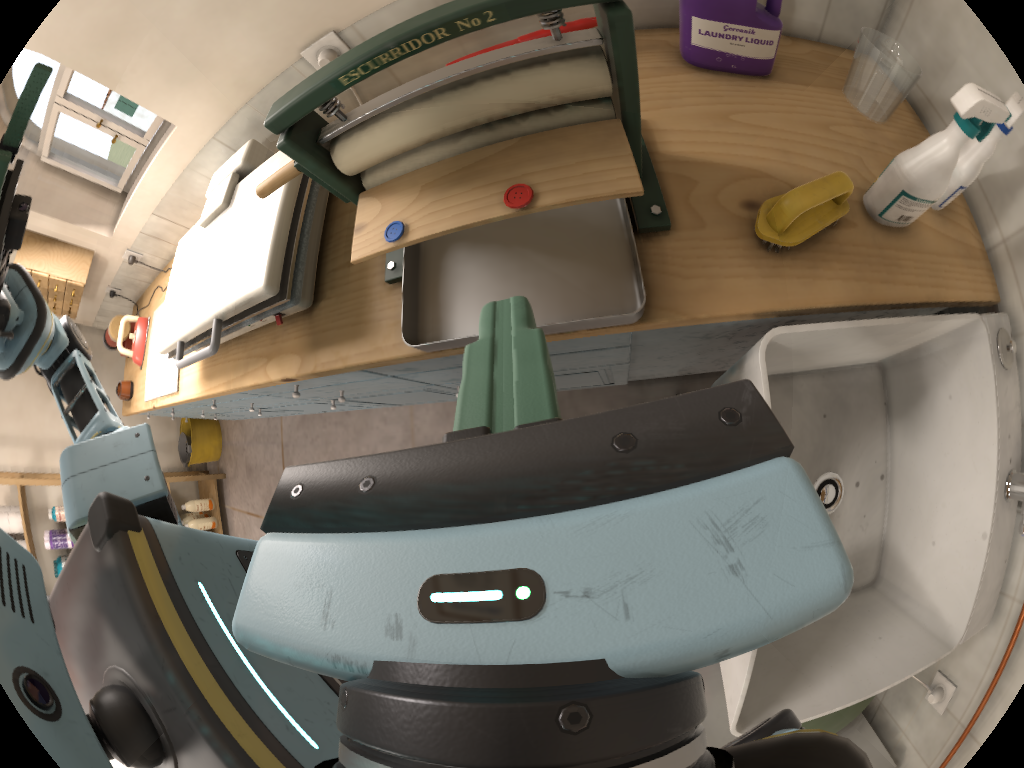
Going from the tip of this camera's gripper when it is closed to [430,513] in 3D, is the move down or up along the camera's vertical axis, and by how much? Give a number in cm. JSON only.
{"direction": "down", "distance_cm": 5.0}

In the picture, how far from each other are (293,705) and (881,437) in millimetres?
1016

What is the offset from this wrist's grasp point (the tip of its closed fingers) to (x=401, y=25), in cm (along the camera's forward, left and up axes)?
(2.6, 8.9, 26.5)

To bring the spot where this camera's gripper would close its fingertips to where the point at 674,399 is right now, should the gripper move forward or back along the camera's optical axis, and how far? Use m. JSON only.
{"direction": "back", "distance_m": 0.087}

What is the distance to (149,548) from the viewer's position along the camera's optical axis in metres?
0.16

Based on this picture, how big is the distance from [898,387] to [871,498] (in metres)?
0.24

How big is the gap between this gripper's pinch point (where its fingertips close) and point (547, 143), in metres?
0.24

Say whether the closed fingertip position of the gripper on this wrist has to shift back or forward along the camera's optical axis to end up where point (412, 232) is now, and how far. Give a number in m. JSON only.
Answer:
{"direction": "forward", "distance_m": 0.165}

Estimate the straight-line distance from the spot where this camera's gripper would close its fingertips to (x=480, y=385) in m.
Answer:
0.06

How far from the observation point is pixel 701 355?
756mm

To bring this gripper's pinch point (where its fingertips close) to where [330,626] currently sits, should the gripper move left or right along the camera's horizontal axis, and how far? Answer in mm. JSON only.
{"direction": "left", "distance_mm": 28}

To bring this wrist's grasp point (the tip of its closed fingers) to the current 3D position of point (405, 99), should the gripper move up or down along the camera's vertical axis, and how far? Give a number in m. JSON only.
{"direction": "up", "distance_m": 0.237}

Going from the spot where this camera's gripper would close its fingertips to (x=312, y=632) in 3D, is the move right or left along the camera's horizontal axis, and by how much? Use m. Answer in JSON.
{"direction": "left", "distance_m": 0.032}

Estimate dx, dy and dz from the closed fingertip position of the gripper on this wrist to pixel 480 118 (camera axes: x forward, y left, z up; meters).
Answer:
(0.122, 0.029, 0.223)

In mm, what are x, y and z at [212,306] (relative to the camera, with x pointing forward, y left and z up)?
(447, 508, 131)

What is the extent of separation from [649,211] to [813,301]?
225mm

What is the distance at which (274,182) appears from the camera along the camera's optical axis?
31.9 cm

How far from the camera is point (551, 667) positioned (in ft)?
0.11

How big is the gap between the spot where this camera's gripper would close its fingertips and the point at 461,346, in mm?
278

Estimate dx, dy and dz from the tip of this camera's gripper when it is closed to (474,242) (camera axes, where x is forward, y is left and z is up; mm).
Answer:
(289, 48, 157)
